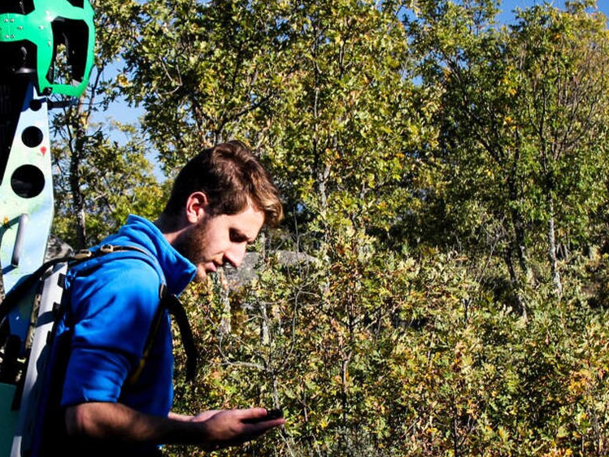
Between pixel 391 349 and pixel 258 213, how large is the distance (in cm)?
282

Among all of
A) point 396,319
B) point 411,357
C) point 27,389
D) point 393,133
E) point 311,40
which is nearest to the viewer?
point 27,389

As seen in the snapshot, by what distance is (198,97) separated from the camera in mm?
9446

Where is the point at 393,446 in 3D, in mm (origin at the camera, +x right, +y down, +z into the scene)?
(529, 1299, 4807)

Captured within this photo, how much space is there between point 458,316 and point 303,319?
0.96 metres

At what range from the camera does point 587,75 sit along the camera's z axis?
22108 millimetres

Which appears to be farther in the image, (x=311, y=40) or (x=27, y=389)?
(x=311, y=40)

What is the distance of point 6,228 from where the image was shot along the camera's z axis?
2.64 metres

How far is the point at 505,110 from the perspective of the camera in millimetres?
22540

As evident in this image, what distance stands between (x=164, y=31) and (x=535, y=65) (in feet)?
49.4

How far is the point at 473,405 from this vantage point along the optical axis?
447cm

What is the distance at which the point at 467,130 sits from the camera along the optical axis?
2333 cm

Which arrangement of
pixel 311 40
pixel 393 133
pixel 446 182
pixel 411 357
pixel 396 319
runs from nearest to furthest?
pixel 411 357 < pixel 396 319 < pixel 311 40 < pixel 393 133 < pixel 446 182

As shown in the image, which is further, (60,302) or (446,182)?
(446,182)

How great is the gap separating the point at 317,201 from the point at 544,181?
58.0ft

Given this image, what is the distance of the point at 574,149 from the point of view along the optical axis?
2204 centimetres

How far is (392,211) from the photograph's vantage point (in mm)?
18034

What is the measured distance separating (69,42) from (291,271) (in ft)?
8.53

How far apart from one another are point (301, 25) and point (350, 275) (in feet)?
18.7

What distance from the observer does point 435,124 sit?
22304mm

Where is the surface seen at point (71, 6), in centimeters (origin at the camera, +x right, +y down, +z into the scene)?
(-82, -79, 284)

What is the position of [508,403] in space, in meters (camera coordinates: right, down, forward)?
(1.22, 1.05, 4.81)

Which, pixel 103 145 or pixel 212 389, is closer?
pixel 212 389
